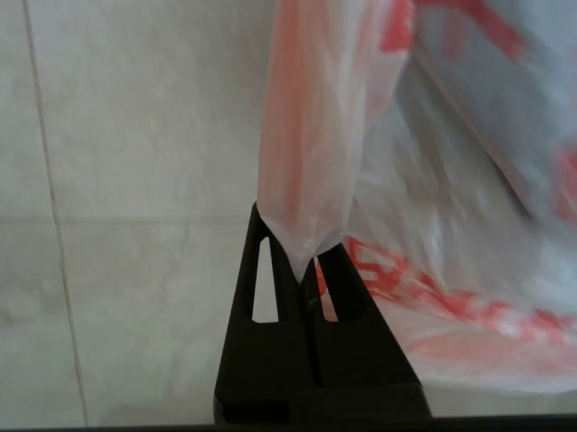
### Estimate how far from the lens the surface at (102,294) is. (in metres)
0.364 metres

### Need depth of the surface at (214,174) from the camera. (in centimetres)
34.3 centimetres

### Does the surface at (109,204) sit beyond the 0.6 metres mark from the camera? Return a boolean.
False

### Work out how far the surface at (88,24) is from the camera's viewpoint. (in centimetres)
27.9 centimetres

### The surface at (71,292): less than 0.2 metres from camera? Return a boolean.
False

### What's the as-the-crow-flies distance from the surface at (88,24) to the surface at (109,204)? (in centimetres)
14.2 centimetres

